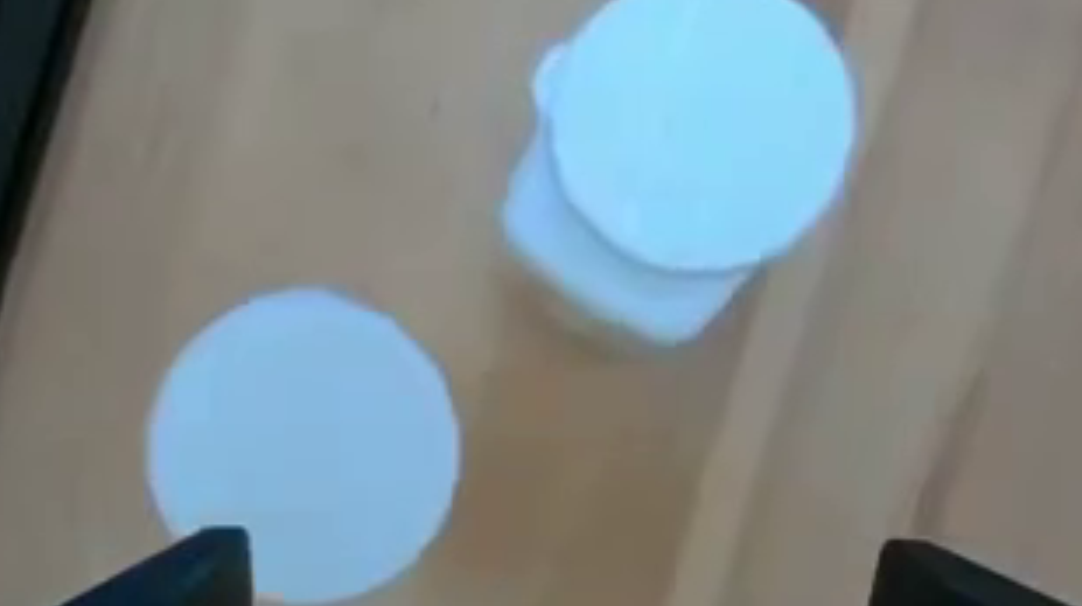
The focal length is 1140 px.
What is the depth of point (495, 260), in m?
0.226
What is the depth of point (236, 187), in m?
0.227
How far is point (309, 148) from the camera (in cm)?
22.7
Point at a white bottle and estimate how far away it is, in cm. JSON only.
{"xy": [681, 169], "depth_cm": 14.3}
